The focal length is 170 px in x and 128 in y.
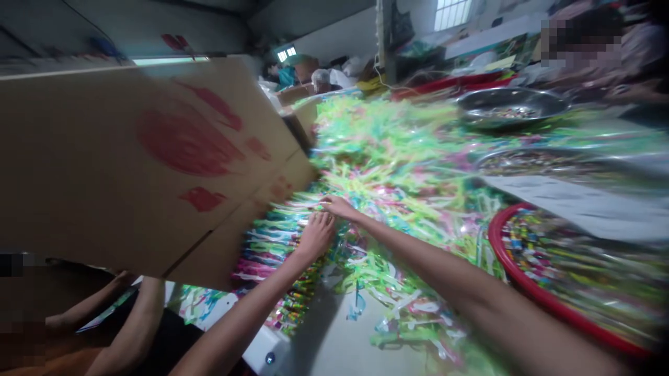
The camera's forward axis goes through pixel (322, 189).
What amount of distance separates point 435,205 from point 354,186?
295 mm

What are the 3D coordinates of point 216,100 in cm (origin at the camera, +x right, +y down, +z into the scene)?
(-27.8, -31.0, 43.2)

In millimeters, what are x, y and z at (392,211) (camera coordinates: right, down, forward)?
(240, 103, 568)

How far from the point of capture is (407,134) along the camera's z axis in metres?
0.756

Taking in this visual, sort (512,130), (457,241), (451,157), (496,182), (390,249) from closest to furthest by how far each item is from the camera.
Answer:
(390,249), (457,241), (496,182), (451,157), (512,130)

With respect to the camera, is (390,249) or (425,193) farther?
(425,193)

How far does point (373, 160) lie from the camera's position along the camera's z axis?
2.484 feet

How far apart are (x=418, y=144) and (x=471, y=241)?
53.6cm

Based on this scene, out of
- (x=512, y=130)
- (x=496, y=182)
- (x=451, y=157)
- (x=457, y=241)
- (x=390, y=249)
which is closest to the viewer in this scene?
(x=390, y=249)

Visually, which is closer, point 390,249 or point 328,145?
point 390,249

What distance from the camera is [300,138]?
2.582ft

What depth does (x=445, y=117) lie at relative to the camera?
2.877ft

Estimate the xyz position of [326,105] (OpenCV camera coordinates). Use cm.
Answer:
(2.2, -64.9, 96.8)

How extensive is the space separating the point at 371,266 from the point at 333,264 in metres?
0.112

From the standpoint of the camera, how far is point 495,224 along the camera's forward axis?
357 mm

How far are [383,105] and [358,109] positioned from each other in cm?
13.3

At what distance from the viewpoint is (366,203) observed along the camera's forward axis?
62.4 cm

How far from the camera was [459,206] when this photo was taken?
463mm

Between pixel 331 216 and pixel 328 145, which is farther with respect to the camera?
pixel 328 145

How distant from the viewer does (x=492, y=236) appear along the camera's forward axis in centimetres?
34.5

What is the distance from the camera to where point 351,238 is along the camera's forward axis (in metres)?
0.522

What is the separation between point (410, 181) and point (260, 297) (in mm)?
586

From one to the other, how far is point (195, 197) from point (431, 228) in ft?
2.009
